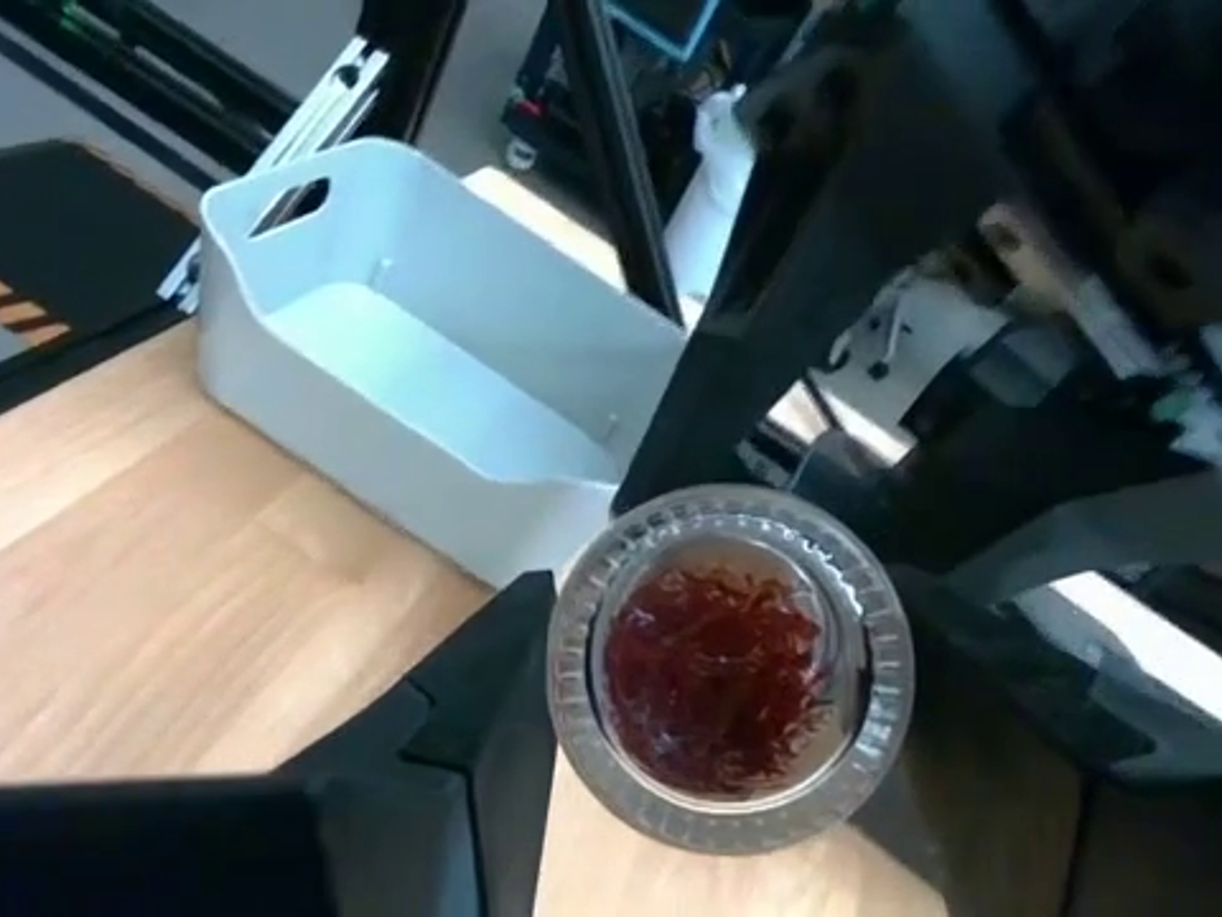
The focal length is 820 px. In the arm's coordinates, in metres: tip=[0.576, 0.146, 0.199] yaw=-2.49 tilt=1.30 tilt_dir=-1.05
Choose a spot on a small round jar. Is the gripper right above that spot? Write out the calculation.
Small round jar: pixel (726, 625)
Where the gripper would land: below the image
Error right in the image ≈ -0.007 m
Error up in the image ≈ -0.017 m (measured in the arm's xy plane; from this camera angle, the point appears above the landing spot)
Image right, in the arm's axes = (cos(yaw), sin(yaw)) = (cos(-2.49), sin(-2.49)) = (-0.795, -0.606)
Image up, in the arm's axes = (-sin(yaw), cos(yaw)) = (0.606, -0.795)
Move = error right · image right + error up · image up = -0.007 · (-0.795, -0.606) + (-0.017) · (0.606, -0.795) = (-0.005, 0.018) m
Target = tip + move = (0.576, 0.146) + (-0.005, 0.018) = (0.571, 0.164) m
Distance to move = √((-0.005)² + 0.018²) = 0.019 m
Lined up (within 0.02 m)? 0.019 < 0.02, so yes
